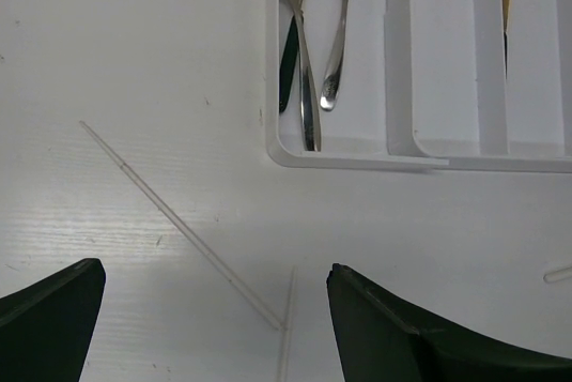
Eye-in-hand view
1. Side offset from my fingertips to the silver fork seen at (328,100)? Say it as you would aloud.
Right by eighty-seven millimetres
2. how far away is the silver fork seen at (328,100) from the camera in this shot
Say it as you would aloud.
Three hundred fifty-two millimetres
